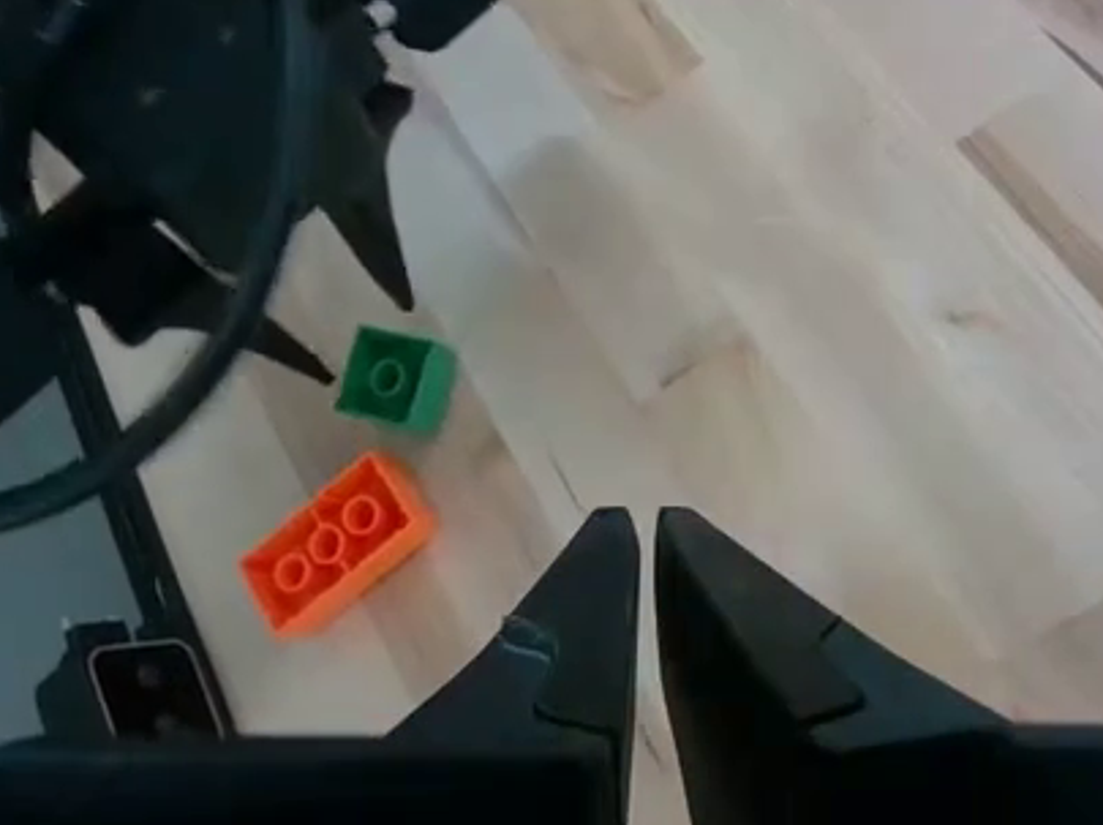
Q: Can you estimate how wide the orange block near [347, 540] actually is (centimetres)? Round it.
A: 4 cm.
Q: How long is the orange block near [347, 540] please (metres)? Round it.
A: 0.07 m.
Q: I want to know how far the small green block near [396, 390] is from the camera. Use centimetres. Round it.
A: 31 cm.
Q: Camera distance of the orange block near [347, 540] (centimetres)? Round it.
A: 30 cm.
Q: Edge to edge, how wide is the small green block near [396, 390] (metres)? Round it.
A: 0.04 m.
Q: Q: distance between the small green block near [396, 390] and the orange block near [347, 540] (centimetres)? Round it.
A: 5 cm.
